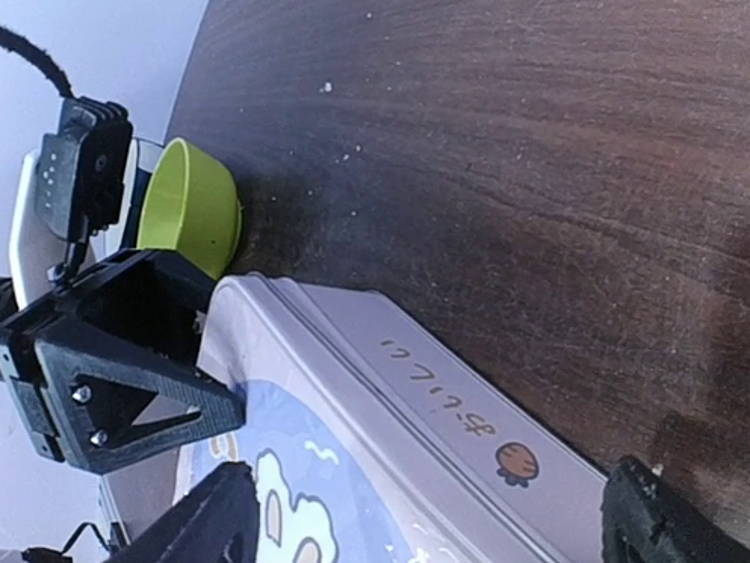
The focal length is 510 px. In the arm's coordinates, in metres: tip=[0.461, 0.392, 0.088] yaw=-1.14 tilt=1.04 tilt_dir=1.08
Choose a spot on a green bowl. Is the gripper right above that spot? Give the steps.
Green bowl: pixel (191, 218)
Where the gripper would land: (507, 474)
Gap right in the picture ≈ -0.213 m
Gap up in the picture ≈ 0.118 m
Picture right, in the arm's axes = (cos(yaw), sin(yaw)) = (cos(-1.14), sin(-1.14)) = (0.418, -0.909)
Picture up, in the arm's axes = (-sin(yaw), cos(yaw)) = (0.909, 0.418)
Move = gap right × picture right + gap up × picture up = -0.213 × (0.418, -0.909) + 0.118 × (0.909, 0.418) = (0.018, 0.243) m
Goal = tip + move = (0.461, 0.392) + (0.018, 0.243) = (0.479, 0.635) m
Distance to move = √(0.018² + 0.243²) = 0.244 m
Lined up (within 0.02 m)? 0.244 ≥ 0.02, so no
